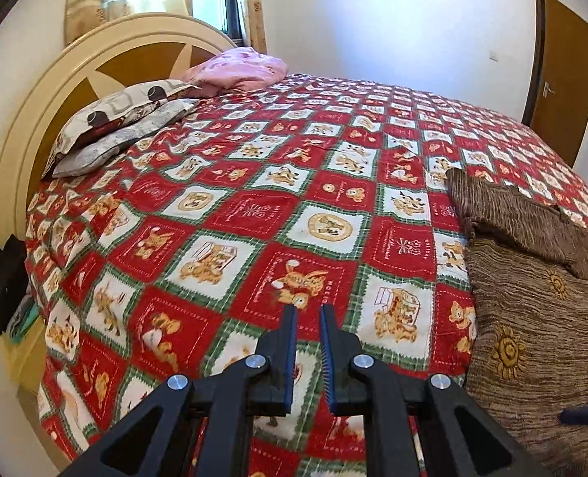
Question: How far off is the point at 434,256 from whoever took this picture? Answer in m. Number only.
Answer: 0.259

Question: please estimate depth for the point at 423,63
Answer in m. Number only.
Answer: 1.608

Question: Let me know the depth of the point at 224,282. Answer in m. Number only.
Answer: 0.234

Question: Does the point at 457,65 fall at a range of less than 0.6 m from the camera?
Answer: no

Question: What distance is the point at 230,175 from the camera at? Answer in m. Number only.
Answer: 0.400

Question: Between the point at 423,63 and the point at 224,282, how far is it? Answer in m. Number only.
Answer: 2.406

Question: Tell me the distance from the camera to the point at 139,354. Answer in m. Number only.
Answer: 0.198

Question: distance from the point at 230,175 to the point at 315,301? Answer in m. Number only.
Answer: 0.272

